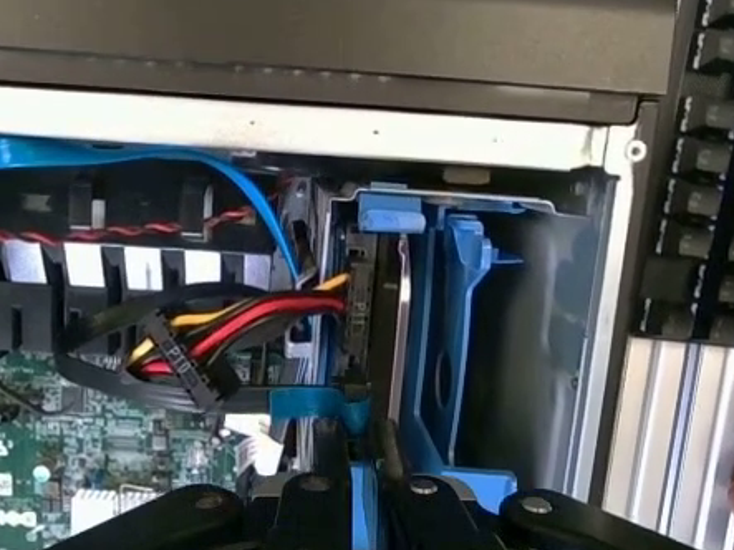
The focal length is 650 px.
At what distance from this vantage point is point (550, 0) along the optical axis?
15.1cm

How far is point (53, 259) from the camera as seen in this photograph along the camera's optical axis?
219mm

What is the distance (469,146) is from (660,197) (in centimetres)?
20.3

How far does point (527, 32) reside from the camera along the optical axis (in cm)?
15.0

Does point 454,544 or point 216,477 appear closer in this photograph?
point 454,544

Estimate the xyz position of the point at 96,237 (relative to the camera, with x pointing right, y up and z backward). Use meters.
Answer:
(-0.086, 0.012, -0.201)

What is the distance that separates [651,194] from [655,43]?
0.185 meters

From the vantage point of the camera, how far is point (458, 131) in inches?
6.00

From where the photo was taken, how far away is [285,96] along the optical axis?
0.480ft

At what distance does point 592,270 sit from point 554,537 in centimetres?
9.0

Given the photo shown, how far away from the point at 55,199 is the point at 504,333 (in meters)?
0.159

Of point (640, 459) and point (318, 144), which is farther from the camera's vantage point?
point (640, 459)

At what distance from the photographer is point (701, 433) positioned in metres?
0.374

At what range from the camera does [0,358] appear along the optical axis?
297 mm

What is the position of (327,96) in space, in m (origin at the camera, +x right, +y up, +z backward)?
(-0.009, 0.041, -0.147)

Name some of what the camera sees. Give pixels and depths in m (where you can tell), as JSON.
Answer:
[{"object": "disk", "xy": [375, 333], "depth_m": 0.179}, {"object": "blue ribbon cable", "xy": [101, 156]}]

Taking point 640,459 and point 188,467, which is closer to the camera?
point 188,467

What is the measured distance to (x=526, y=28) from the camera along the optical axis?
150 mm
